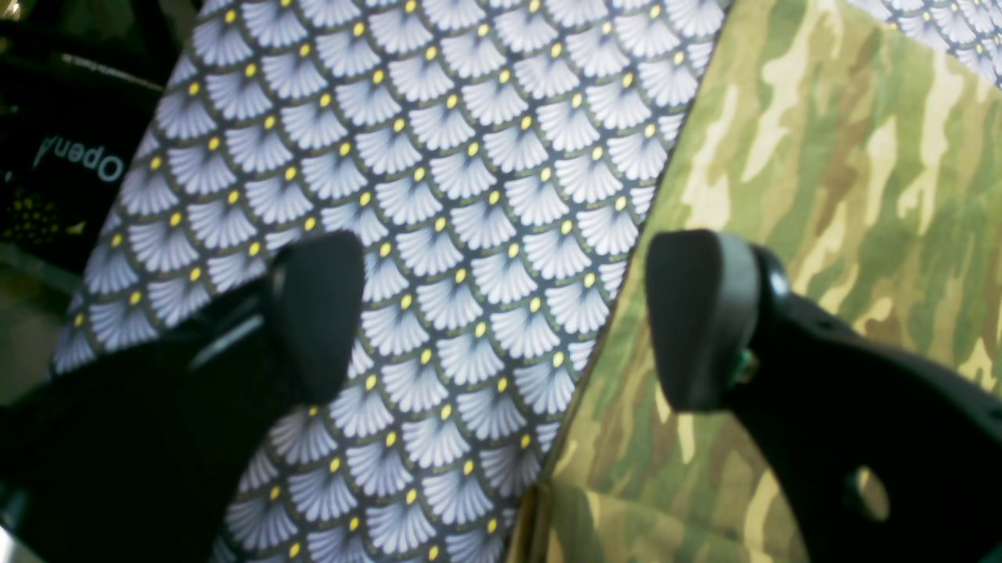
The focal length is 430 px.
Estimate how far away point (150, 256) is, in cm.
20.4
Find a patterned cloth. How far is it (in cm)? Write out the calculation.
Pixel: (440, 195)
Edge pixels: (139, 148), (603, 333)
Size in the image = √((603 − 139)² + (333 − 148)²) = 500 px
Actual size ≈ 24.6 cm
Distance = focal length × actual size ÷ size in the image = 430 × 24.6 ÷ 500 = 21.2 cm
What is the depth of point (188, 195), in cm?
20.7
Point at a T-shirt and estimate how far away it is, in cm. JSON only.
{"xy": [846, 195], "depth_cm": 19.7}
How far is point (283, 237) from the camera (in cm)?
20.4
